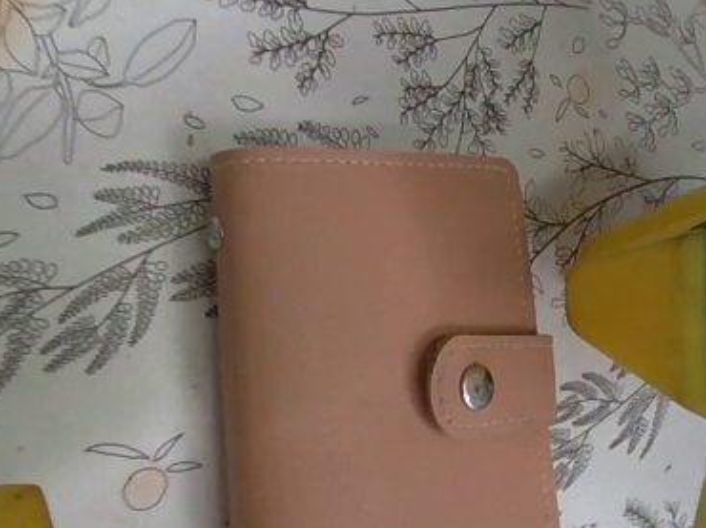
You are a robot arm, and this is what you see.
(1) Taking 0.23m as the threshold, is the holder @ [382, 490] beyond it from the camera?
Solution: No
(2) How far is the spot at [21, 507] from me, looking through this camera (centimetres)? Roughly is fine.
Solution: It's roughly 9cm from the lens.
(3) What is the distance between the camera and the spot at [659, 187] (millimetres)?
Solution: 234mm from the camera.
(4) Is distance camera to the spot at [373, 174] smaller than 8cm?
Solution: No
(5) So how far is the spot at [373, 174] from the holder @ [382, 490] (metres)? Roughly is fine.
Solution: I get 0.06m.
